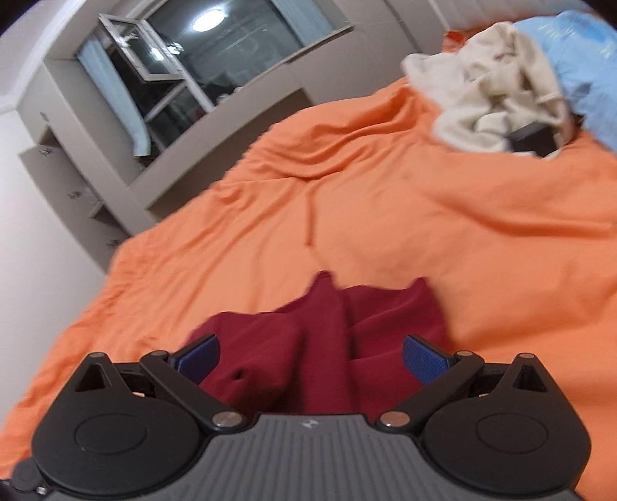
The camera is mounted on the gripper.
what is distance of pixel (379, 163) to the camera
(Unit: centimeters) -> 48.2 centimeters.
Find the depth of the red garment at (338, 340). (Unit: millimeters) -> 220 millimeters.
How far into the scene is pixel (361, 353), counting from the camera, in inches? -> 8.3 inches.
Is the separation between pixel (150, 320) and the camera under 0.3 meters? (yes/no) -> No.
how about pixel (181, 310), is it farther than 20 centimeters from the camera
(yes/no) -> Yes.
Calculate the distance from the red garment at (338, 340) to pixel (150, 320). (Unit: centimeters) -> 58.6 centimeters.
